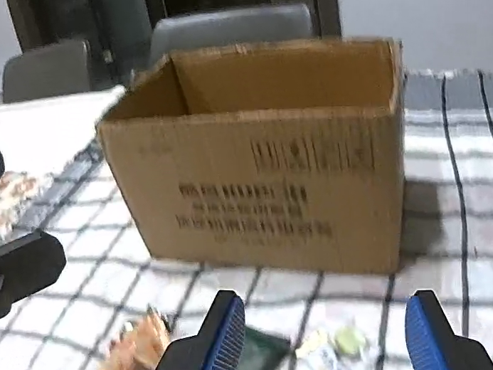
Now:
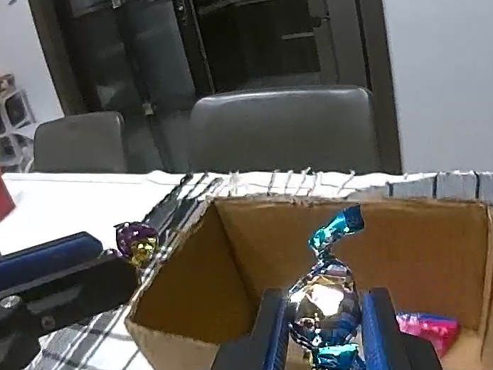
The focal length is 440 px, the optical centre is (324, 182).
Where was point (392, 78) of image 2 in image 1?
[340, 20]
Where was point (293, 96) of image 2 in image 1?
[243, 15]
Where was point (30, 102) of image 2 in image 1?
out of view
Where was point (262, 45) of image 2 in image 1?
[219, 3]
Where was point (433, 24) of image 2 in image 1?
out of view
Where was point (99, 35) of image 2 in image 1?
out of view
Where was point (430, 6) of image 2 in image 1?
out of view
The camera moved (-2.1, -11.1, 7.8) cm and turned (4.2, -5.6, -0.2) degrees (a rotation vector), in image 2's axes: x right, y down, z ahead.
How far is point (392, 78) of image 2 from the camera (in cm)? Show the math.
Same point in image 1: (340, 20)
Lens distortion: too large to triangulate
Depth by eye ≈ 135.5 cm
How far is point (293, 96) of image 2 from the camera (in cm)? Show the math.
Same point in image 1: (243, 15)
Lens distortion: too large to triangulate
Depth by eye ≈ 73.1 cm
